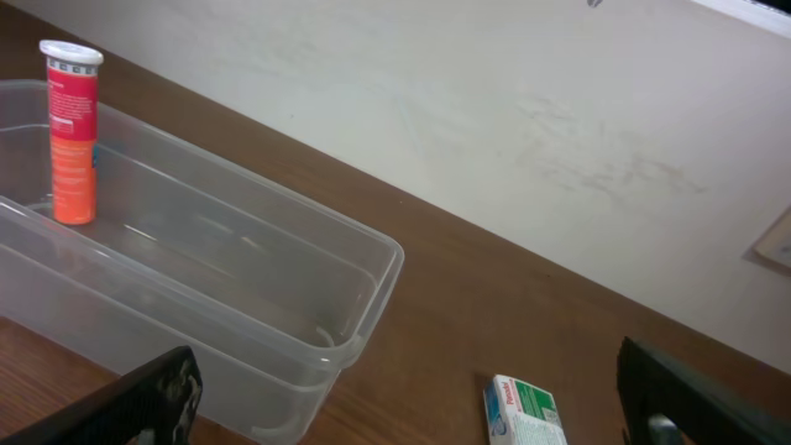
<question>Am I to the right of the white cap, meaning I should slide left?</question>
<answer>Yes.</answer>
<question>Forward distance along the gripper's pointing direction, fingertips to the white cap (centimetres)? Reply in plain English.</question>
<answer>Still 22.0 cm.</answer>
<question>quick one: wrist camera frame, up or down for the fingers to point at the white cap
Reply in plain English.</question>
<answer>It has to go up to point at the white cap.</answer>
